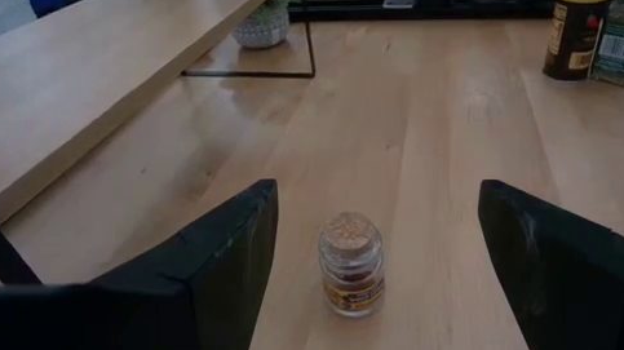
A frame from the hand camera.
What two moves in the plane at right angles to the fingers would put the TCP in line with the small jar at pixel (350,265) in mm?
6 mm to the left and 102 mm down.
How far is the small jar at pixel (350,265) from where the picture was taken in mm?
I'd estimate 241 mm.
